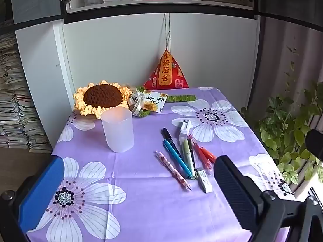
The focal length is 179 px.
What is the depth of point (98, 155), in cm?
43.6
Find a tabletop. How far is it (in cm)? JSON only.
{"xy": [140, 229], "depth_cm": 26.3}
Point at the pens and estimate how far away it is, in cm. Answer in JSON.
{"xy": [187, 157], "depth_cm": 39.7}
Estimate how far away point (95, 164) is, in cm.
40.6
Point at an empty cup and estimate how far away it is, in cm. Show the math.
Location: (117, 131)
Edges: (113, 106), (125, 151)
Size in pixels = sqrt((125 - 113)^2 + (151 - 106)^2) = 47 px
Actual size: about 11.7 cm
Distance from the camera = focal length * actual size / size in pixels = 179 * 11.7 / 47 = 44.6 cm
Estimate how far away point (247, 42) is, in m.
0.826
